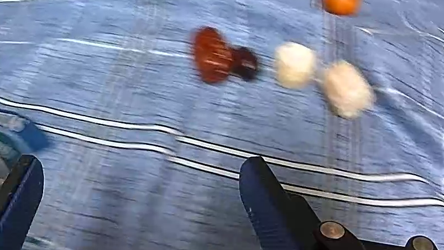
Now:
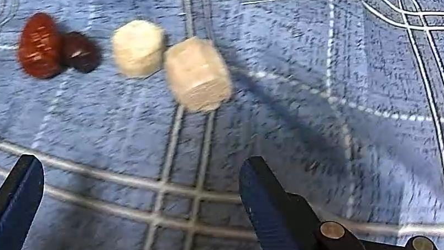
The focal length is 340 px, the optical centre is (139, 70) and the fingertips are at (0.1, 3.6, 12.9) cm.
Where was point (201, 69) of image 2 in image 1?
[356, 84]
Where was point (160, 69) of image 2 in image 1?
[312, 83]
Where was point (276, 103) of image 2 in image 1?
[404, 112]
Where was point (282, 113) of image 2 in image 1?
[406, 120]
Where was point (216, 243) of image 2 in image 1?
[372, 210]
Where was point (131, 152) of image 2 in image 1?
[304, 146]
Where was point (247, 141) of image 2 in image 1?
[385, 140]
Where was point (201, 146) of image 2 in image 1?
[352, 142]
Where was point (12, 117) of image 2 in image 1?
[190, 115]
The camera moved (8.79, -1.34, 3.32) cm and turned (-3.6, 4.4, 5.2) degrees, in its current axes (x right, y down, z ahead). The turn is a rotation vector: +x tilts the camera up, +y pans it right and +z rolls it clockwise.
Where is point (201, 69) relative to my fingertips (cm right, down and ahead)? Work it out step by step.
In image 1: (356, 84)
Lens distortion: too large to triangulate
Depth ≈ 14.9 cm
Right of the camera = (x − centre x) × depth / focal length = (201 − 139) × 14.9 / 340 = 2.7 cm
Down from the camera = (y − centre y) × depth / focal length = (69 − 70) × 14.9 / 340 = 0.0 cm
From the fingertips = (right, down, depth) − fingertips = (2.7, 0.0, 14.9) − (0.1, 3.6, 12.9) = (2.6, -3.6, 2.0) cm
Between the fingers? no
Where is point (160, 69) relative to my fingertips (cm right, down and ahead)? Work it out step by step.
In image 1: (312, 83)
Lens distortion: too large to triangulate
Depth ≈ 18.4 cm
Right of the camera = (x − centre x) × depth / focal length = (160 − 139) × 18.4 / 340 = 1.1 cm
Down from the camera = (y − centre y) × depth / focal length = (69 − 70) × 18.4 / 340 = -0.1 cm
From the fingertips = (right, down, depth) − fingertips = (1.1, -0.1, 18.4) − (0.1, 3.6, 12.9) = (1.0, -3.7, 5.5) cm
Between the fingers? no
